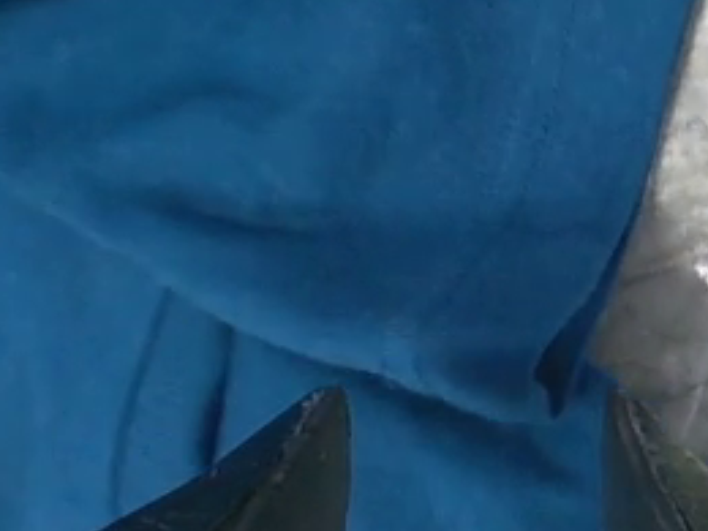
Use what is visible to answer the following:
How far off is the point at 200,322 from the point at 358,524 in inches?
2.45

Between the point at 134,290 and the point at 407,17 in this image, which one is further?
the point at 134,290

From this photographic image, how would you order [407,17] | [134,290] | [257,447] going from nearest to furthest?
[257,447], [407,17], [134,290]

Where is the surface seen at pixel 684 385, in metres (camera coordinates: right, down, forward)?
(0.059, 0.022, 0.186)

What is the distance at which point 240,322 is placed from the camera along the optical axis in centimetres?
21.3

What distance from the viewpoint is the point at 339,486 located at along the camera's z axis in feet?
0.47

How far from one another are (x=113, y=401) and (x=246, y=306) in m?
0.07

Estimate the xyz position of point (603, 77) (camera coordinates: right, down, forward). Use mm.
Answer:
(42, -31, 175)

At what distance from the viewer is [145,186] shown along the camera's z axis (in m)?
0.23

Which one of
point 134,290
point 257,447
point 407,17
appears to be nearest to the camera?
point 257,447

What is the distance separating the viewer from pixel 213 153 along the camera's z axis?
8.56 inches

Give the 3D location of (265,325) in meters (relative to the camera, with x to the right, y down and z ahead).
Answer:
(-0.016, 0.011, 0.208)

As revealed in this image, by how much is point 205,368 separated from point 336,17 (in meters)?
0.09

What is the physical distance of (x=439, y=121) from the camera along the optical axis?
19.3 centimetres

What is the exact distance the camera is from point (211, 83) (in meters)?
0.22

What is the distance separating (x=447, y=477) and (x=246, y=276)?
55mm

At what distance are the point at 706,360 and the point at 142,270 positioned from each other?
0.418 feet

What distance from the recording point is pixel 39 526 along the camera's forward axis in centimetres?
28.9

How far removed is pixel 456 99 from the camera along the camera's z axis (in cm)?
19.0

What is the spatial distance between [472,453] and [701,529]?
0.10 meters

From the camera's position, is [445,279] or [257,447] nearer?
[257,447]

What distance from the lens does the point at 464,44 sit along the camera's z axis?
0.19 meters
